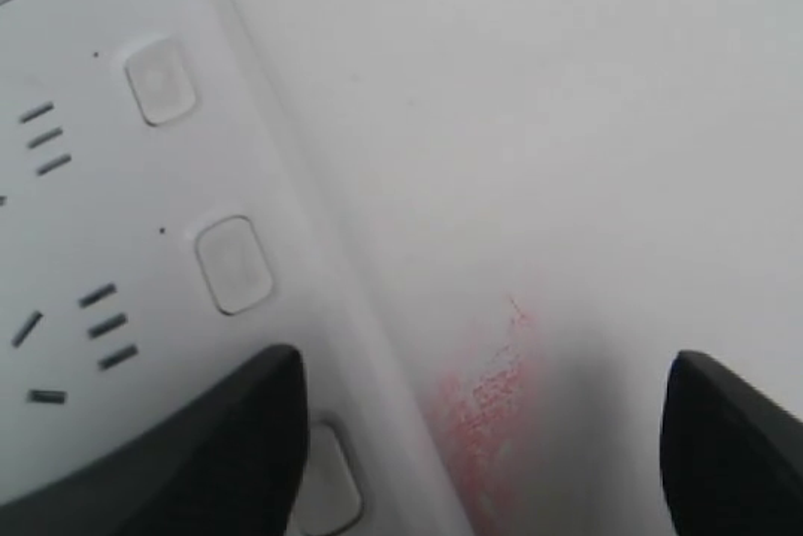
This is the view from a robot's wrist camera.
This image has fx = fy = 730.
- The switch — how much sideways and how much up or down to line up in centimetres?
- Left: 2.7 centimeters, down: 0.8 centimeters
